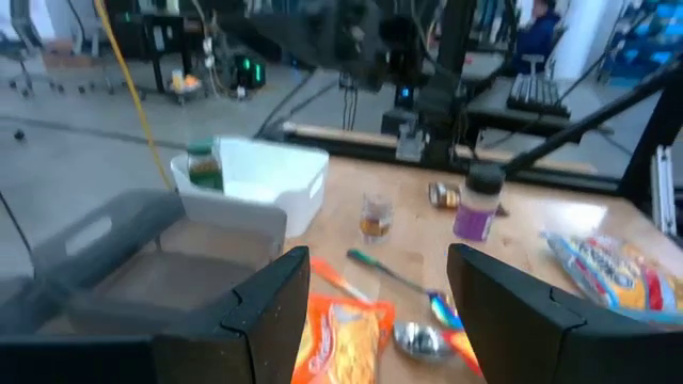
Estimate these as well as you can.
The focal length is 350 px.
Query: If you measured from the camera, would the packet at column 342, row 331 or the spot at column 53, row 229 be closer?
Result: The packet at column 342, row 331.
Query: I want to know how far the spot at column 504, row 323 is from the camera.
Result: 7.5cm.
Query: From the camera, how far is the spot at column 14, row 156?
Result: 255.6cm.
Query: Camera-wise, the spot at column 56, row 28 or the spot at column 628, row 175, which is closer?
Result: The spot at column 628, row 175.
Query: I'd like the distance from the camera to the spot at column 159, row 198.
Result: 39.9cm.
